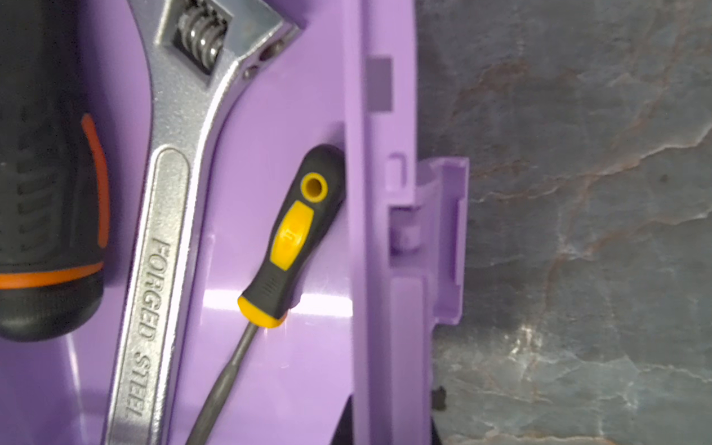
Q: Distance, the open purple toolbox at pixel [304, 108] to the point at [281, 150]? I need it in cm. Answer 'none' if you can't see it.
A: About 1.3 cm.
